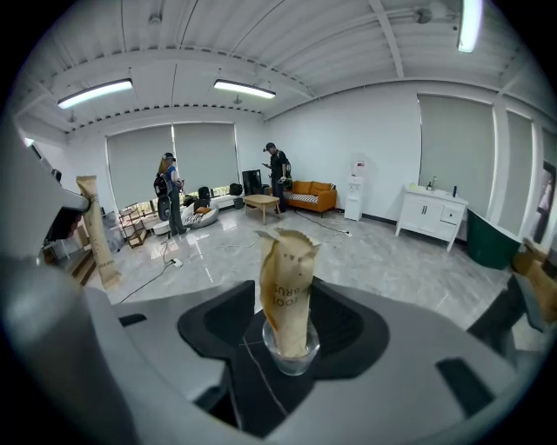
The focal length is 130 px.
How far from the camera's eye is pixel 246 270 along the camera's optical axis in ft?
4.589

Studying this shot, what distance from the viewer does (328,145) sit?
2.640 m

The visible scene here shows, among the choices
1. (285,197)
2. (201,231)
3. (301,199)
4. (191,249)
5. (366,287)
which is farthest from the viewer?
(285,197)

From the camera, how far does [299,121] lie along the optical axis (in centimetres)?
291.2

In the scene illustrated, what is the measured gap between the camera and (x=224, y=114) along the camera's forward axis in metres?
2.935

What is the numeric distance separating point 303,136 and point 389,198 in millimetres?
2473

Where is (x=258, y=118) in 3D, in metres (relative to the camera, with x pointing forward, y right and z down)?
(3.561, -0.788, -3.261)

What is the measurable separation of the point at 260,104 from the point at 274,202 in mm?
2974

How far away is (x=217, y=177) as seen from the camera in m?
3.542

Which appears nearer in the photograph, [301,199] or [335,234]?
[335,234]

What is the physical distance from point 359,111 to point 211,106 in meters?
3.618

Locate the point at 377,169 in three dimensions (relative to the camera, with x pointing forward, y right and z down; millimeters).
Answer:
(2085, 1804, -968)

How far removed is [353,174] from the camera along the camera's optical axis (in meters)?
2.260

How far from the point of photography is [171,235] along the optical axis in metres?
2.324

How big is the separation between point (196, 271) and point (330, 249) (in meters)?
1.740

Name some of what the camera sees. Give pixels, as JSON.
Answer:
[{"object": "clear glass cup", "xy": [291, 349]}, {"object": "brown paper toothbrush packet", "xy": [287, 291]}]

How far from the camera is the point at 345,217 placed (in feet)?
8.502

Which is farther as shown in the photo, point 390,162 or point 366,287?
point 390,162
